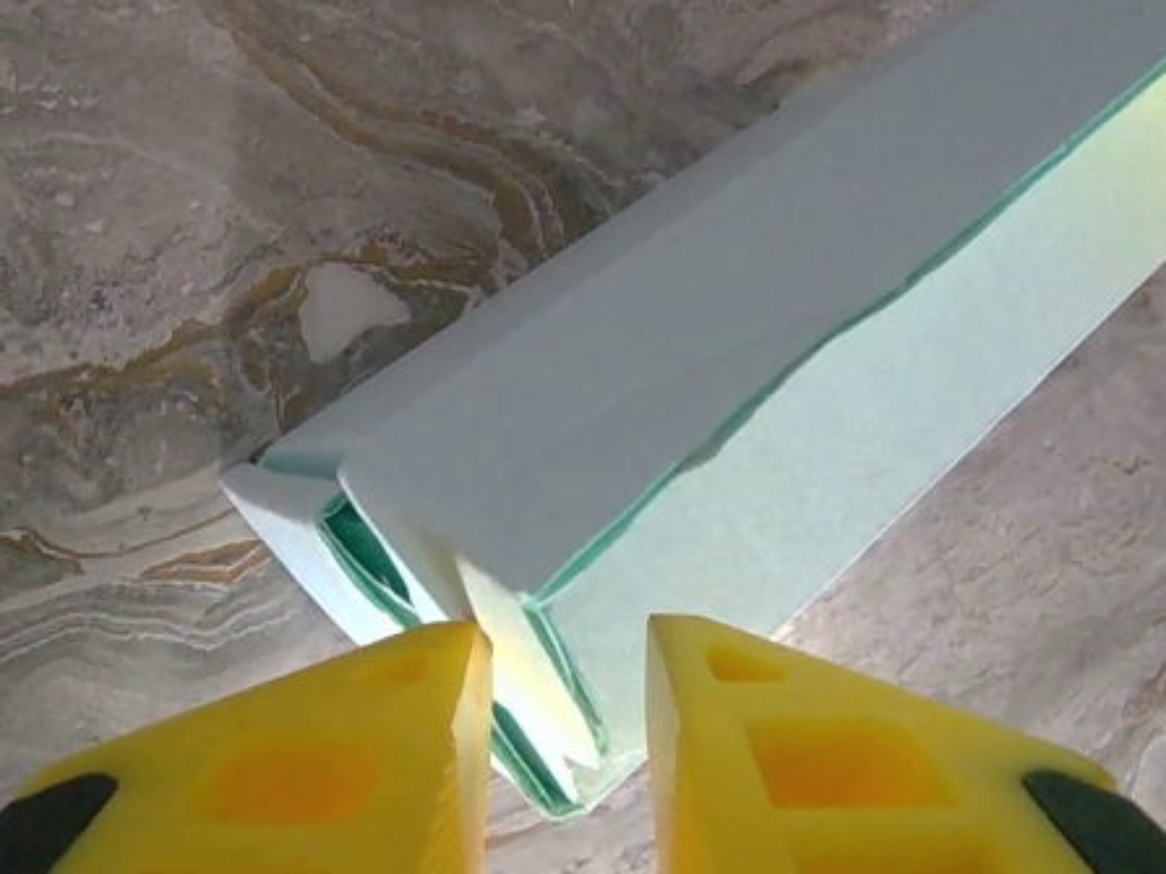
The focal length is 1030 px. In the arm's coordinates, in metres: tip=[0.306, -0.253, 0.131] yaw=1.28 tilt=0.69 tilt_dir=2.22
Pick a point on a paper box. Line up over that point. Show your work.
Paper box: pixel (700, 408)
Spot straight below the gripper: (307, 526)
Error right in the picture ≈ 0.012 m
Error up in the picture ≈ 0.024 m
Picture right, in the arm's axes = (cos(yaw), sin(yaw)) = (cos(1.28), sin(1.28)) = (0.287, 0.958)
Picture up, in the arm's axes = (-sin(yaw), cos(yaw)) = (-0.958, 0.287)
Move = error right × picture right + error up × picture up = 0.012 × (0.287, 0.958) + 0.024 × (-0.958, 0.287) = (-0.020, 0.018) m
Goal = tip + move = (0.306, -0.253) + (-0.020, 0.018) = (0.286, -0.235) m
Distance to move = √((-0.020)² + 0.018²) = 0.027 m
Lined up before moving (within 0.02 m)? 0.027 ≥ 0.02, so no
